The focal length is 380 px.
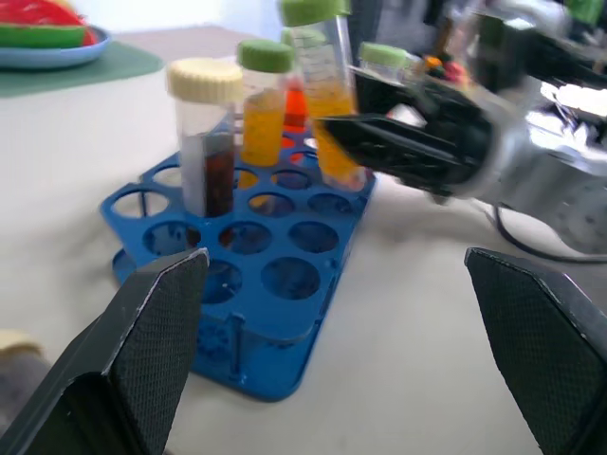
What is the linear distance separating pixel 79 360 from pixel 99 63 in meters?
0.575

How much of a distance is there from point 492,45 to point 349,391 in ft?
0.669

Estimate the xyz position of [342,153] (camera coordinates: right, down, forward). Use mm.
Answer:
(23, -44, 215)

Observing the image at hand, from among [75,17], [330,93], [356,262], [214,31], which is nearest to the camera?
[330,93]

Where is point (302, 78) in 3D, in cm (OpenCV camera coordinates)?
(0.0, -8.4, 20.9)

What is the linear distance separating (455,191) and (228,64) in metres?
0.160

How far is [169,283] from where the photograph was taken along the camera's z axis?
0.251ft

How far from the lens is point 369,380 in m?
0.189

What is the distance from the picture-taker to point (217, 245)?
0.188m

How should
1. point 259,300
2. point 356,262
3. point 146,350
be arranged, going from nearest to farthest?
point 146,350
point 259,300
point 356,262

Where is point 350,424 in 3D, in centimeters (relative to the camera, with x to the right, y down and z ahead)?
(2.2, 8.9, 17.0)

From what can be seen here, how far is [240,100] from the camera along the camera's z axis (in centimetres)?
17.8

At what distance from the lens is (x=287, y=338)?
0.482 ft

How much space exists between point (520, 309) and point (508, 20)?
0.622 ft

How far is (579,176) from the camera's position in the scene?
0.243 metres

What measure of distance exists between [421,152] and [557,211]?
0.414 feet

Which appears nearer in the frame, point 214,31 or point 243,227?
point 243,227

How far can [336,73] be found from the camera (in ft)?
0.663

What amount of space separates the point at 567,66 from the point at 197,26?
0.803 metres

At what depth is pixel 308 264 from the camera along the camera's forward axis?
0.184 metres

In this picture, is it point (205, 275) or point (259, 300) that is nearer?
point (205, 275)

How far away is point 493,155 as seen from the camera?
9.08 inches

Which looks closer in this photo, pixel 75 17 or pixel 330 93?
pixel 330 93
